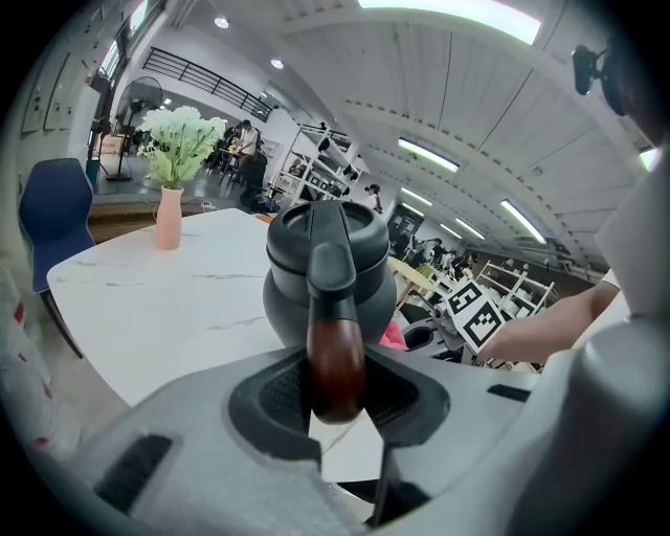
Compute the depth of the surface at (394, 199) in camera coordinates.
about 4964 millimetres
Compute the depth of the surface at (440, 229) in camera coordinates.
about 4832 millimetres
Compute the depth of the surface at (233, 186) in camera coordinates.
about 2863 millimetres
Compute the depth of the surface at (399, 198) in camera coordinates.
about 4939 millimetres
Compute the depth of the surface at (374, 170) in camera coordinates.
about 4950 millimetres
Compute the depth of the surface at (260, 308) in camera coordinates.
about 275 millimetres
